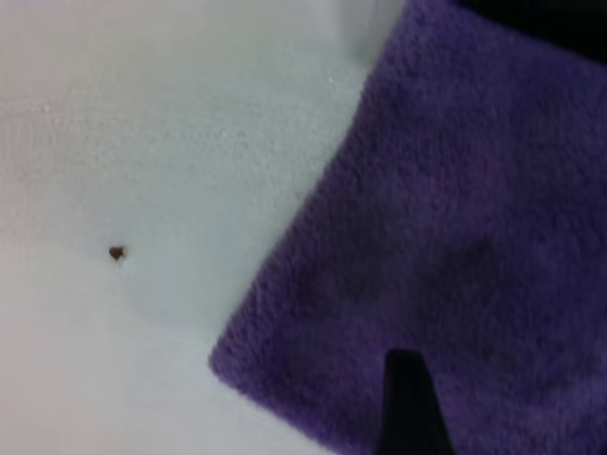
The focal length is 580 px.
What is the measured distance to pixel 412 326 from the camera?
0.484ft

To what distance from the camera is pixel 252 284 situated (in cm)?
15.2

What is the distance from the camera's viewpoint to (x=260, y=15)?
0.137m

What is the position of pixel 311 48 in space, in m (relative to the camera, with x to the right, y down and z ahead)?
(0.003, -0.044, 0.138)

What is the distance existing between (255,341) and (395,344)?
37 millimetres

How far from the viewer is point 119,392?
0.555ft

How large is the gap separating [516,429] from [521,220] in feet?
0.182

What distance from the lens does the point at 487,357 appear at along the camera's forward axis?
146 millimetres

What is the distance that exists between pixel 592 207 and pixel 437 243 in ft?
0.117

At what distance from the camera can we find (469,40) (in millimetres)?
131

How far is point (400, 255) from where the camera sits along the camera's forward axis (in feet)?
0.472

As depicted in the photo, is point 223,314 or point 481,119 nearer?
point 481,119

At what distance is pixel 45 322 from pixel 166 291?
0.123 ft

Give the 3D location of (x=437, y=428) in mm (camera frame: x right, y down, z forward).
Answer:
(22, 31, 91)

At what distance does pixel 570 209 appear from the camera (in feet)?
0.446

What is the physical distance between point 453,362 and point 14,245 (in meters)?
0.122

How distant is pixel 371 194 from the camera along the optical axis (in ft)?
0.463

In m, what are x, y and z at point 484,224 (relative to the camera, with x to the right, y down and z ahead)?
(0.045, -0.002, 0.139)

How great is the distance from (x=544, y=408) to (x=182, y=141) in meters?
0.114

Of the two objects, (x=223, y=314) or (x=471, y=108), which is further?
(x=223, y=314)
